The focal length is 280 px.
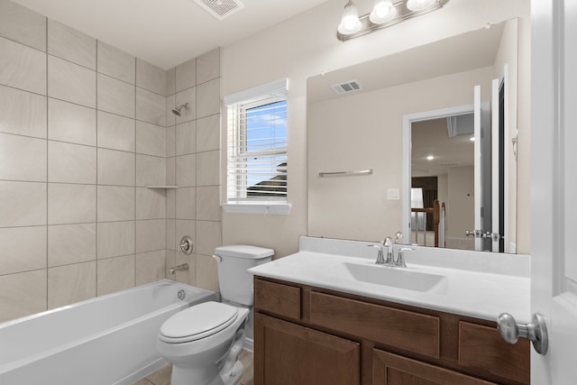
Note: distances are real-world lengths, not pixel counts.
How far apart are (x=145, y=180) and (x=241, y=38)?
1533 mm

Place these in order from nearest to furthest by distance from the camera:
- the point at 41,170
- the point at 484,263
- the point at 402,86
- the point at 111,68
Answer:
1. the point at 484,263
2. the point at 402,86
3. the point at 41,170
4. the point at 111,68

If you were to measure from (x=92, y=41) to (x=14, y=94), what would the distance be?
73cm

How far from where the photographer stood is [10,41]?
73.9 inches

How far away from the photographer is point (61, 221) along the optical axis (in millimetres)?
2115

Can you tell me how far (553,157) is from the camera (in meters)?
0.44

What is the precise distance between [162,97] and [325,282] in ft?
8.31

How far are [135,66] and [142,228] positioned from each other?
1487 mm

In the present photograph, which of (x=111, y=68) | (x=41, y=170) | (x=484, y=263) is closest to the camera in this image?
(x=484, y=263)

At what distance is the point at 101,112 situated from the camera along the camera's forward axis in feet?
7.71

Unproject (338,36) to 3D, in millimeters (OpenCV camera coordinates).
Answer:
(313, -975, 1777)

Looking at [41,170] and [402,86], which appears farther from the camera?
[41,170]

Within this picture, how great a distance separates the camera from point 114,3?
74.2 inches

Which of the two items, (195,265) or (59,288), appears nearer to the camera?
(59,288)

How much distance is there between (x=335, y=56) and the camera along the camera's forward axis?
5.94 ft

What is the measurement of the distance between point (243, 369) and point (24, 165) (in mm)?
2038

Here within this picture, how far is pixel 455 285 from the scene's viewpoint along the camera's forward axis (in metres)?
1.18

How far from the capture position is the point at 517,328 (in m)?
0.49

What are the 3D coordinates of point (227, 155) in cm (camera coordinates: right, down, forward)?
(-51, -31, 239)

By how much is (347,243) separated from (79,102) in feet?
7.51

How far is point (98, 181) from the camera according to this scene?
7.65ft

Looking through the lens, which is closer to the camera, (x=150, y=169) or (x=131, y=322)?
(x=131, y=322)

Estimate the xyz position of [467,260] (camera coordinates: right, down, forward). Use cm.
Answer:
(87, 33, 138)
